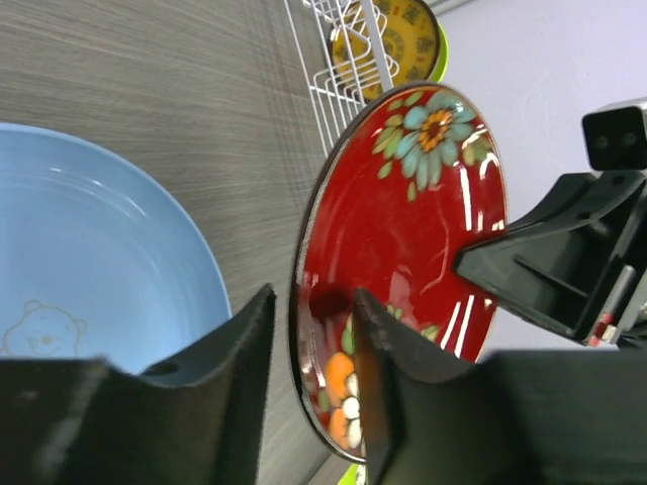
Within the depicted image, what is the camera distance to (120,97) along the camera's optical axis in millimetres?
244

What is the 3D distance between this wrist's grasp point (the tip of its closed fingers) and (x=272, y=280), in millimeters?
202

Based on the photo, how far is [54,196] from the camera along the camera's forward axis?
188 millimetres

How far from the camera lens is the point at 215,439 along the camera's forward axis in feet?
0.202

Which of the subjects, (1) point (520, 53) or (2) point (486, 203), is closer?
(2) point (486, 203)

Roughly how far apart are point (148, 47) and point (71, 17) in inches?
2.03

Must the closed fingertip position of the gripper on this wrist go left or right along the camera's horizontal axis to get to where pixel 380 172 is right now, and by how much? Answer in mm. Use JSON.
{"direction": "right", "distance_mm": 25}

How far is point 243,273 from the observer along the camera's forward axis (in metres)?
0.315

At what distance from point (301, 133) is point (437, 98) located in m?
0.301

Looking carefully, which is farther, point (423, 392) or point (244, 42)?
point (244, 42)

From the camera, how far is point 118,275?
0.215 m

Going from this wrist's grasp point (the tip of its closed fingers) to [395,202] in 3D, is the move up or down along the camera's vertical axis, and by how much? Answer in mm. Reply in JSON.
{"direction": "up", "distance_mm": 36}

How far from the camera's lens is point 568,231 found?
0.726ft

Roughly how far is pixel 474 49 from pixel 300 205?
528 millimetres

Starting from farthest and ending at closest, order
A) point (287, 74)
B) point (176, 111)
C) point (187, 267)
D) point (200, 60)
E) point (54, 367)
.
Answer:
point (287, 74) → point (200, 60) → point (176, 111) → point (187, 267) → point (54, 367)

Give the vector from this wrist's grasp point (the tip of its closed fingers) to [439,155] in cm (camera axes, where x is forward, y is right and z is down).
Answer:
(2.6, 5.4, -5.8)

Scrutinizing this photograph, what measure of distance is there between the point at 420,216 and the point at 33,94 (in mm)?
202

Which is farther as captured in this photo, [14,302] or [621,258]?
[621,258]

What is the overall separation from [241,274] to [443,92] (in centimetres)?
20.9

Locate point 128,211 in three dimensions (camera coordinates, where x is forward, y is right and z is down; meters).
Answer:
(0.218, -0.108, -0.018)

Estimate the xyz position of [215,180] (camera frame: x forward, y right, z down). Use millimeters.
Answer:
(307, -84, -50)

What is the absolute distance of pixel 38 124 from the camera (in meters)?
0.199

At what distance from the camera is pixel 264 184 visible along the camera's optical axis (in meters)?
0.363

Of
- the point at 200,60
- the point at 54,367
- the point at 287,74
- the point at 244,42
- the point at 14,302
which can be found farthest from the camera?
the point at 287,74

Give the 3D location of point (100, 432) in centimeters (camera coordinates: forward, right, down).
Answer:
(3.5, -2.0, 1.7)

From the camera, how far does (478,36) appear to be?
0.709 metres

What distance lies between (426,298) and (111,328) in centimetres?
16.2
